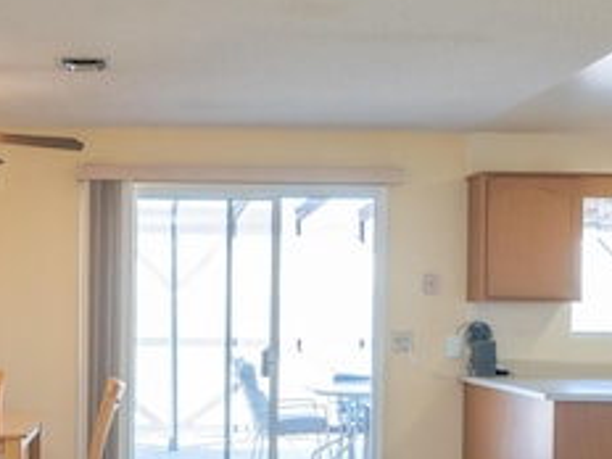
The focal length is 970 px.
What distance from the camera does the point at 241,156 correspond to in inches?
248

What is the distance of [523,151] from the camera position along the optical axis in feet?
21.8

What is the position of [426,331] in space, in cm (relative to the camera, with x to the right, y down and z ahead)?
(77, 68, 651)

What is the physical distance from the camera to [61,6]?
3.66 m

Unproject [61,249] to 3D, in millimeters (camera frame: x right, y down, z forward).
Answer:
(-1579, 124, 6103)

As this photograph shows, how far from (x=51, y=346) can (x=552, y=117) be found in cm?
339

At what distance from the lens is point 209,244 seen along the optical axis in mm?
6295

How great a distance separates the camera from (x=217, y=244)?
20.7 feet

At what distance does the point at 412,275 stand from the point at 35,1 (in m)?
3.59

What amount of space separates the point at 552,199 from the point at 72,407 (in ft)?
10.9

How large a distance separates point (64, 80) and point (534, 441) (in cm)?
312

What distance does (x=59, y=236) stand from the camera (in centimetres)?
611

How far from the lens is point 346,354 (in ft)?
21.4

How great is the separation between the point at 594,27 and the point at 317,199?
8.58 feet

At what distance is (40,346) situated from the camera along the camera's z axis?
6037 millimetres

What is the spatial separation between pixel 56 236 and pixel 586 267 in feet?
11.3

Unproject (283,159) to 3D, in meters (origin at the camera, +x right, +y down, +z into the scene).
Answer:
(-0.16, -0.44, 6.36)

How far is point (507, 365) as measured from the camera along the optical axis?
6.53 m
